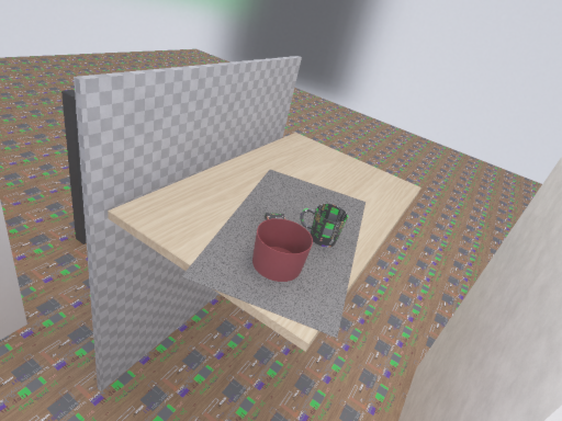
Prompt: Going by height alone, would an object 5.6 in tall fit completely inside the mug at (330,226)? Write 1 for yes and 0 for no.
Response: 0

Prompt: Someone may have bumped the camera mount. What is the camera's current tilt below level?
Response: 32 degrees.

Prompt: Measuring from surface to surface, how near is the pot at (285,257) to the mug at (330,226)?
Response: 3.2 in.

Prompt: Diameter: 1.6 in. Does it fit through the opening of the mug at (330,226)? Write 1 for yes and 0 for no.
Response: 1

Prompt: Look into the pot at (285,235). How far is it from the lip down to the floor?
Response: 3.3 in.

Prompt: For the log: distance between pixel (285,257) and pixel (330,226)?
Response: 8.1 in.

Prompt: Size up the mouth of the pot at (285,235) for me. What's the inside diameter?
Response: 5.1 in.

